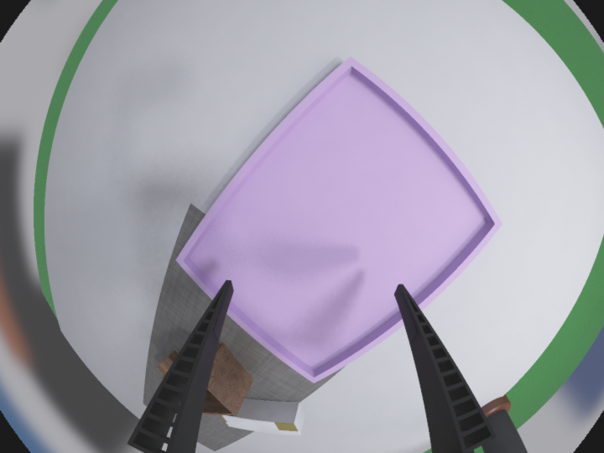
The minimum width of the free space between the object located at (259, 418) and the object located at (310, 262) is 6 centimetres.
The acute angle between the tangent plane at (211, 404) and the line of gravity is 0 degrees.
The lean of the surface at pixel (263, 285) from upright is 90 degrees.
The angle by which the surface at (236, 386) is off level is 90 degrees.
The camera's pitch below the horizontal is 77 degrees.
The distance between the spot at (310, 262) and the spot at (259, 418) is 22 centimetres.
